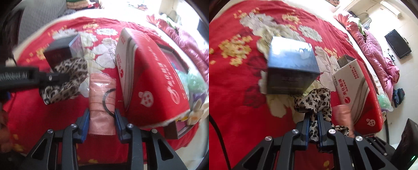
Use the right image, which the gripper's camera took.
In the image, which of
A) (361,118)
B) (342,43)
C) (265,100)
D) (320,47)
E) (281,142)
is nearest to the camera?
(281,142)

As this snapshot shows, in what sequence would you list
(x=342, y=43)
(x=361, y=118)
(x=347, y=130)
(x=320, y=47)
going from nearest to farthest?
(x=347, y=130) → (x=361, y=118) → (x=320, y=47) → (x=342, y=43)

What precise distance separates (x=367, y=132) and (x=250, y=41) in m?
0.343

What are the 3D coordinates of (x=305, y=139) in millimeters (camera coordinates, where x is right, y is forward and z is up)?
(-7, 68, -49)

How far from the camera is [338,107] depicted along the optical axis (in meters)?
0.168

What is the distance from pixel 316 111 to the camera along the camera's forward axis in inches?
4.34

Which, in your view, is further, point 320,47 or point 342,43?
point 342,43

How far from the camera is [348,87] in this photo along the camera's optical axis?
0.194 metres

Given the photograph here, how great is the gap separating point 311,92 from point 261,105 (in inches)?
3.28

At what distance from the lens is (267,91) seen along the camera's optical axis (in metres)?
0.132

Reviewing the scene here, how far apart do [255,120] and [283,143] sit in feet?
0.252

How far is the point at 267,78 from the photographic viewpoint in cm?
10.6

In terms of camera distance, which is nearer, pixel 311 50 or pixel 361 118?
pixel 311 50

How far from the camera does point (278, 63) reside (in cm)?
9.9

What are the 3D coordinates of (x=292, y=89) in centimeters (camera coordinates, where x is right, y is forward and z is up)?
(-3.6, 14.5, -0.8)

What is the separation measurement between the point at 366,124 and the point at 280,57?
0.209 metres

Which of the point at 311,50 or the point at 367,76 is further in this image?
the point at 367,76

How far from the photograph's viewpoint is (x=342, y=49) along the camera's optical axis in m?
0.387

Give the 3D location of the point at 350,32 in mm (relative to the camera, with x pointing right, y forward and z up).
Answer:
(425, 823, 630)

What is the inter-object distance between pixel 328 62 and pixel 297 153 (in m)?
0.246

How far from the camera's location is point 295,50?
0.125 metres

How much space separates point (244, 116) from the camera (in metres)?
0.093

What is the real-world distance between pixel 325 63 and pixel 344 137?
0.210 meters
